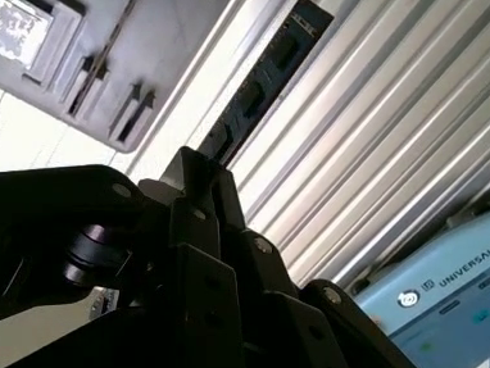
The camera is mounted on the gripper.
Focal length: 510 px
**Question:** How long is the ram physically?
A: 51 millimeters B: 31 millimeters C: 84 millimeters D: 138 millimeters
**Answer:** A: 51 millimeters

